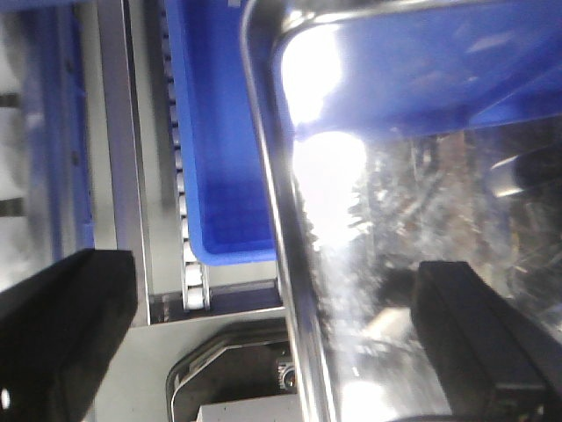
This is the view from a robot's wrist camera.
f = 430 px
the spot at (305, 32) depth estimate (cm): 12.6
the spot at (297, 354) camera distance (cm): 13.7
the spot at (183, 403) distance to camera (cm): 86.2
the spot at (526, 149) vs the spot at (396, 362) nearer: spot at (396, 362)
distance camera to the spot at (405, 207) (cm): 16.1
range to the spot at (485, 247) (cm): 17.0
